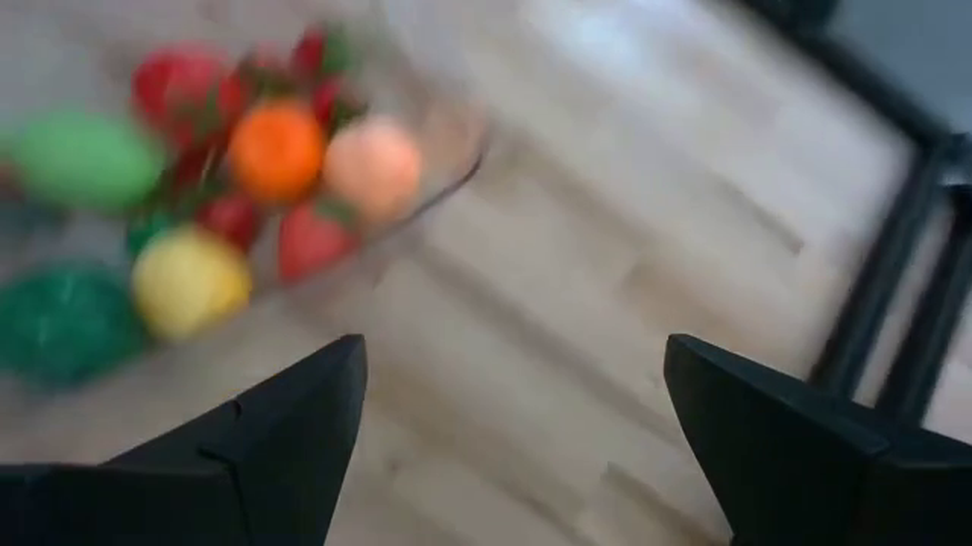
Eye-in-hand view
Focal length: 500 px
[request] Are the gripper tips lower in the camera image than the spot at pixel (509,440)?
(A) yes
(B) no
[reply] (B) no
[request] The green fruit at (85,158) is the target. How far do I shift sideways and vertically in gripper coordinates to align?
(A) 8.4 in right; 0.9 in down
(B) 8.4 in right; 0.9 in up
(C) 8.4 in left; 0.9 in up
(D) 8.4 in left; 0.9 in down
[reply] (C) 8.4 in left; 0.9 in up
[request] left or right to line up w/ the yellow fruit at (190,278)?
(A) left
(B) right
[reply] (A) left
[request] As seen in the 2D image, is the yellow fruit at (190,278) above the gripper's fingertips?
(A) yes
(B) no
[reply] (A) yes
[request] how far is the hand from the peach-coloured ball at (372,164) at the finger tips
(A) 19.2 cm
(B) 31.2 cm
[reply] (A) 19.2 cm
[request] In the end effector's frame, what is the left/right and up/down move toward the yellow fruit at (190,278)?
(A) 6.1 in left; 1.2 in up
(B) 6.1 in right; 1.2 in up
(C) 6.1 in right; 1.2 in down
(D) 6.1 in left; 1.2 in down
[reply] (D) 6.1 in left; 1.2 in down
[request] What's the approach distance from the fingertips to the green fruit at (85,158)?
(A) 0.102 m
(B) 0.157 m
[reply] (B) 0.157 m
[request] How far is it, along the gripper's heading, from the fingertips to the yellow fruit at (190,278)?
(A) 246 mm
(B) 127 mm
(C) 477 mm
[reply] (B) 127 mm
